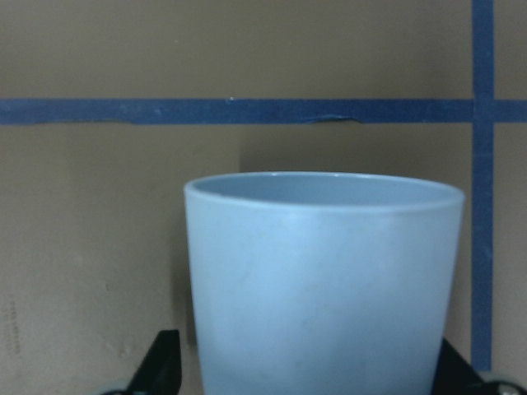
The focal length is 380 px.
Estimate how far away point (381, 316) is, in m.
0.095
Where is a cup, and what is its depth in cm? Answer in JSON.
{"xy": [323, 271], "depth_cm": 8.9}
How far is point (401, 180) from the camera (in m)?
0.156
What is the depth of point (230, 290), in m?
0.098
